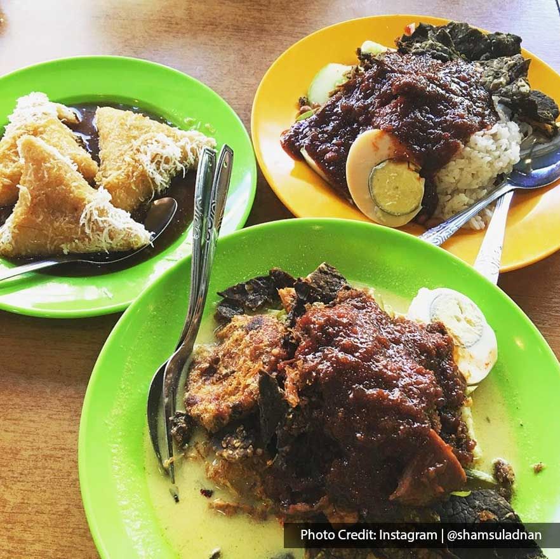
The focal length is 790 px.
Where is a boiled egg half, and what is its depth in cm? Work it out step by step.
Pixel: (384, 179)
Edge pixels: (362, 132), (404, 223)
Size in the image = √((404 - 362)² + (223 - 132)²) = 100 px
Physical size ≈ 5.4 cm
Distance from the camera = focal length · physical size / size in the image = 790 · 5.4 / 100 = 42.7 cm
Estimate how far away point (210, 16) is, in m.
0.531
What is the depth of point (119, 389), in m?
0.335
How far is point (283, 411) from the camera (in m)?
0.317
